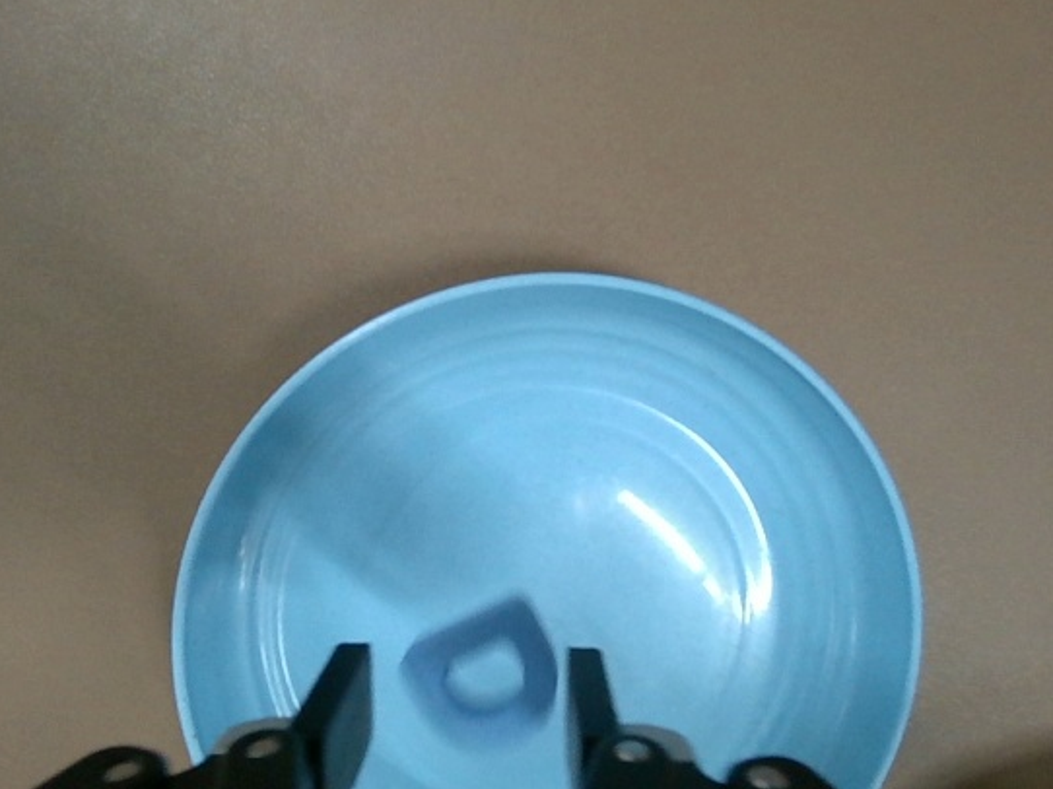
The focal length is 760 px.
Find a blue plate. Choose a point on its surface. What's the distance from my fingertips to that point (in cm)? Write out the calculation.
Where the fingertips would meet: at (467, 709), depth ≈ 16.4 cm
Blue plate: at (533, 465), depth ≈ 21.0 cm
Ahead = object depth - fingertip depth = 21.0 - 16.4 = 4.6 cm
Right of the fingertips ≈ 1.5 cm
Down from the fingertips ≈ -5.1 cm
Distance = √(ahead² + right² + down²) = √(4.6² + 1.5² + (-5.1)²) = 7.0 cm
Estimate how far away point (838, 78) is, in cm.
20.7
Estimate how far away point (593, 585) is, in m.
0.215
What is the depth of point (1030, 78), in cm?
21.1
